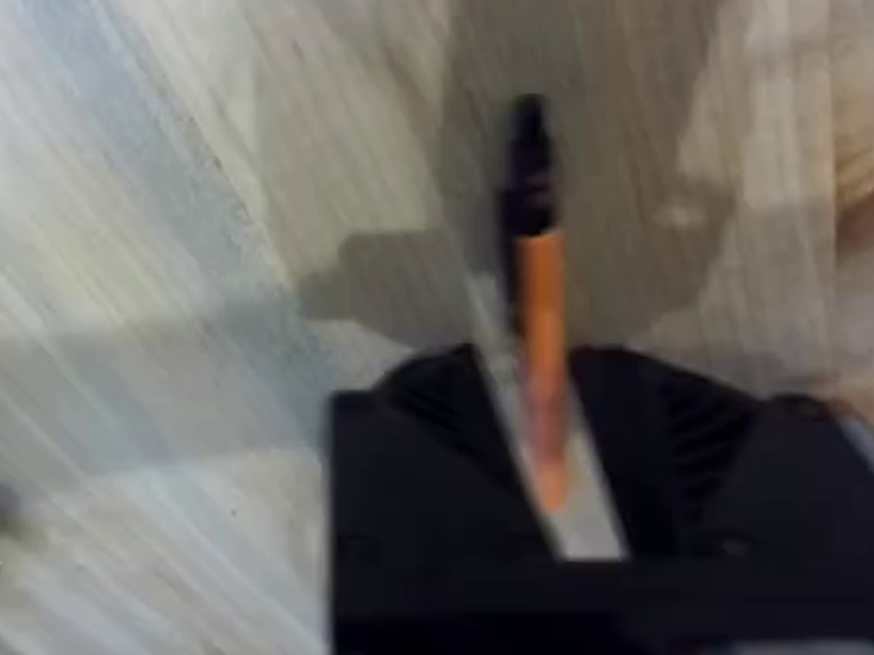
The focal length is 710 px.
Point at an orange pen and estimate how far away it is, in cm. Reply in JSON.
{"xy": [531, 225], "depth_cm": 17.6}
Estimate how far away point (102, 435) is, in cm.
22.1
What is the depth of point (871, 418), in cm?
23.0
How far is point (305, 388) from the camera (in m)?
0.213
